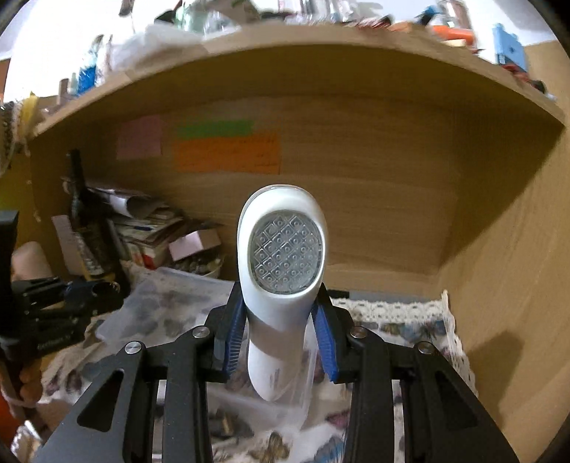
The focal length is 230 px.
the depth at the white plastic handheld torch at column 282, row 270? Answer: 91 millimetres.
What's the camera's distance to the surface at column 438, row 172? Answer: 298 millimetres.
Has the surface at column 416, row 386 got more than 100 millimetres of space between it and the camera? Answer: No.
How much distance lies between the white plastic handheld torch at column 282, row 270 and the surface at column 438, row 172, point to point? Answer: 344 millimetres.
